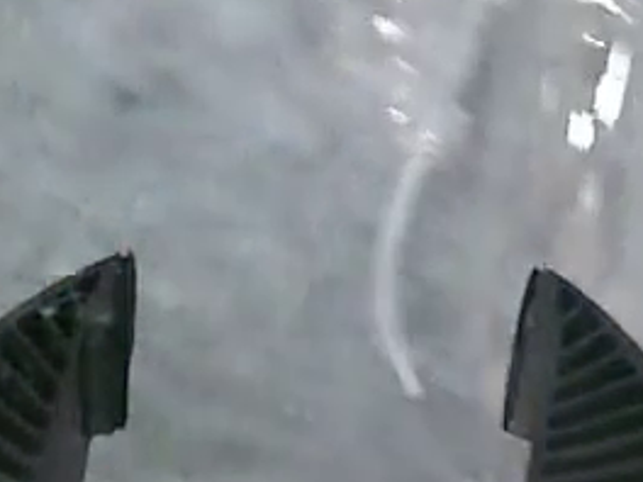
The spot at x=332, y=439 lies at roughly 26.3 cm from the camera.
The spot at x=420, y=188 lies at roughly 24.3 cm from the camera.
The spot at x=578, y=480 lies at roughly 10.1 cm from the camera.
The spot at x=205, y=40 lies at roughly 22.5 cm from the camera.
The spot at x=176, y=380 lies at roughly 25.4 cm from the camera.
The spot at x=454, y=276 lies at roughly 25.2 cm from the camera.
